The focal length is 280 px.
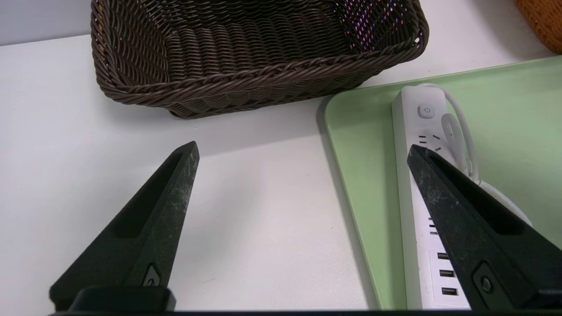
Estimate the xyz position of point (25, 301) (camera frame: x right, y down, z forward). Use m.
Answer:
(-0.237, 0.131, 0.261)

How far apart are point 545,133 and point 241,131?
1.158ft

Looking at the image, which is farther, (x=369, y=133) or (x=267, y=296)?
(x=369, y=133)

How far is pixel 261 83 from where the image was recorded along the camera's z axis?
0.784 ft

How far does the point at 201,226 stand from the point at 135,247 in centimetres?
22.8

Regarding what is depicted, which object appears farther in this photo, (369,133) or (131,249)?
(369,133)

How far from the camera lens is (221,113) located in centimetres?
33.4

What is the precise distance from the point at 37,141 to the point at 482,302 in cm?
42.4

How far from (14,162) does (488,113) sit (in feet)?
1.813

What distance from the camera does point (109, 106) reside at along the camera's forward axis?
0.344m

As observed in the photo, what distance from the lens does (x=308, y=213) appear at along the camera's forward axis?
292 millimetres

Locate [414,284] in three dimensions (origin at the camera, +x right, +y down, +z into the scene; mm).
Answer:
(117, 109, 246)

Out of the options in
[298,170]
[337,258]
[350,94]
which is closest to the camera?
[337,258]

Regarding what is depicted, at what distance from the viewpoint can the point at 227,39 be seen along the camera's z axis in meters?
0.366

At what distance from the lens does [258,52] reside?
1.178 ft

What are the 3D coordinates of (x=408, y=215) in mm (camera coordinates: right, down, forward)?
(122, 52, 268)

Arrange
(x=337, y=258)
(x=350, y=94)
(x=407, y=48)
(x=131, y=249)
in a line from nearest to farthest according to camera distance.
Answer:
(x=131, y=249)
(x=407, y=48)
(x=337, y=258)
(x=350, y=94)

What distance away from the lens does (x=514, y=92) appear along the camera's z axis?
0.348 meters

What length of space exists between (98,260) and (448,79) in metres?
0.401

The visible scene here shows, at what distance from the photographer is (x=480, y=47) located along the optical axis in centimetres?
37.9

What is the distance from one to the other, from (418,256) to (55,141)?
40.4cm

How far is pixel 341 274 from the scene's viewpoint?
0.269 m

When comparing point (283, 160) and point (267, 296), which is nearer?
point (267, 296)
